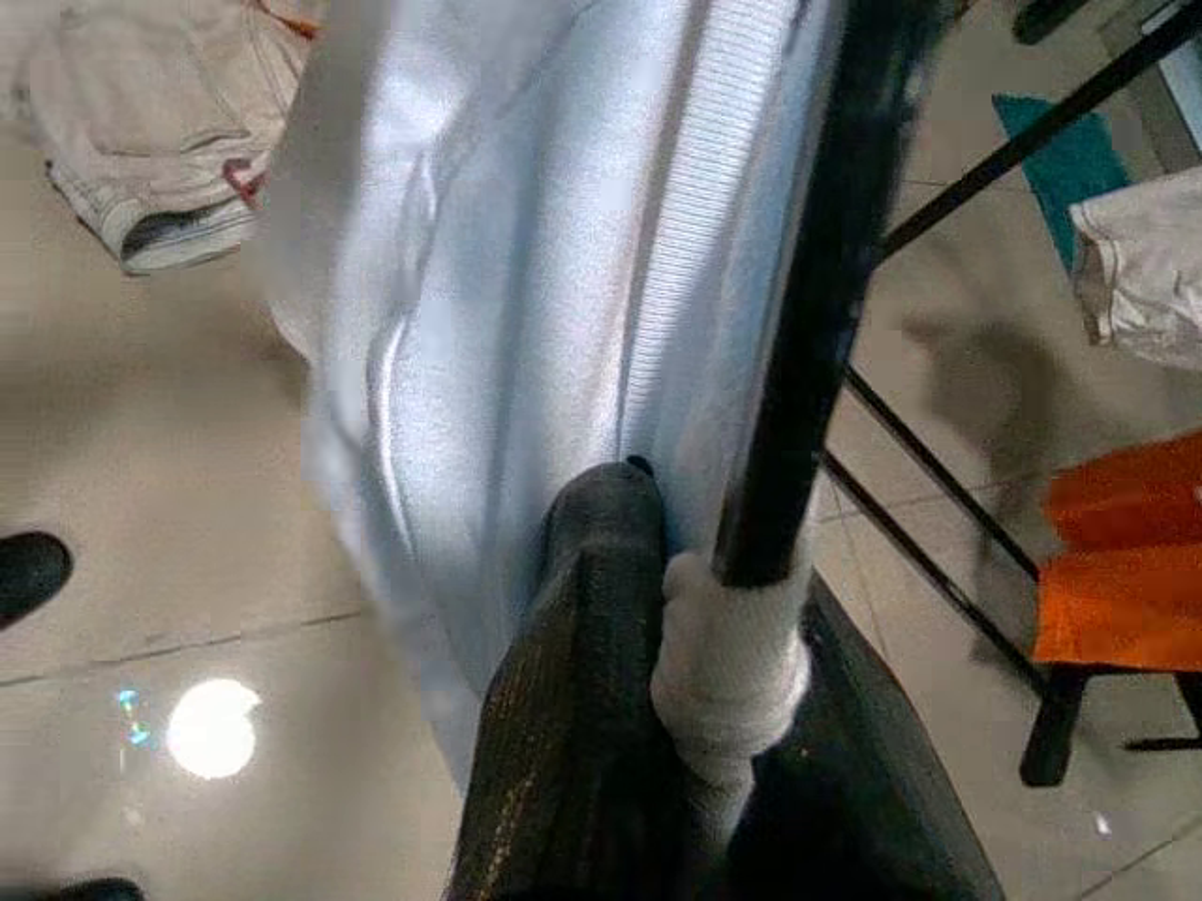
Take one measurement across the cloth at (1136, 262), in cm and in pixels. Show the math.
True size ~ 16.7 cm
Edges: (1136, 186), (1136, 353)
Size in the image = 353 - 186 = 167 px
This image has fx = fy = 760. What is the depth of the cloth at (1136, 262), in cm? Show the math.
Distance from the camera = focal length * true size / size in the image = 760 * 16.7 / 167 = 76.0 cm
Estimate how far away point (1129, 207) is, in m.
0.75
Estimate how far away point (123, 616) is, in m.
0.67
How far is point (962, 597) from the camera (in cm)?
102.3
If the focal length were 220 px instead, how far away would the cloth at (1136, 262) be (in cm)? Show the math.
Distance from the camera = focal length * true size / size in the image = 220 * 16.7 / 167 = 22.0 cm
